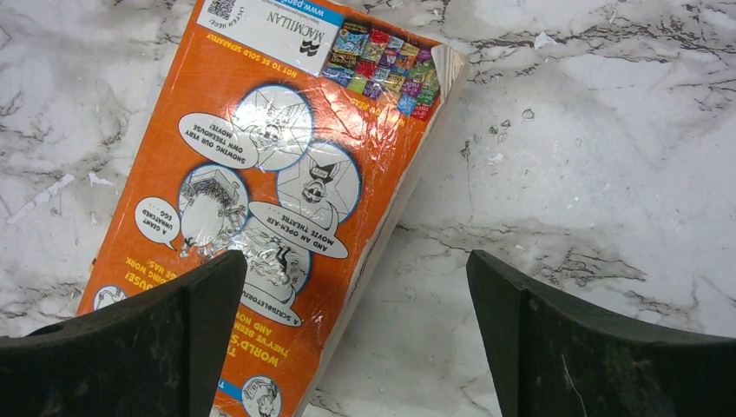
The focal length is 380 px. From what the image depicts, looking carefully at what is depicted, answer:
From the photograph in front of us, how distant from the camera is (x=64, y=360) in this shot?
0.061 metres

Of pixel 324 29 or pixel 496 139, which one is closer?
pixel 324 29

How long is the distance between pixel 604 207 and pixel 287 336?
0.169 meters

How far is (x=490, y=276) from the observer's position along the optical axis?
0.400ft

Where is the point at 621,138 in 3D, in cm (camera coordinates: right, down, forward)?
(12.6, -3.6, 18.6)

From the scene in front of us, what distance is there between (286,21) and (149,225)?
0.385 ft

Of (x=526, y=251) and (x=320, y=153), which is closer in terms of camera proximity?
(x=320, y=153)

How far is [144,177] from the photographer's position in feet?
0.604

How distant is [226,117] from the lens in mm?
173

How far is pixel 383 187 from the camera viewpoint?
15.9 cm

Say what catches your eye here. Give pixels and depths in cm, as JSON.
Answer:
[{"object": "orange book", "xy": [260, 174], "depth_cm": 17.1}]

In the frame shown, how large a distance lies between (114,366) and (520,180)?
0.184 metres

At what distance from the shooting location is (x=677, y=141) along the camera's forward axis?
7.17 inches

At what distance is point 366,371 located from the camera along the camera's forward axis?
8.52 inches

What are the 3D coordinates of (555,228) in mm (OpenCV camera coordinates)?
(95, 9, 194)

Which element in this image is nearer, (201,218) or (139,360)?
(139,360)

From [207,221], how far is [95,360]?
0.115m

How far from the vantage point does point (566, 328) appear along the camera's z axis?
0.076 meters
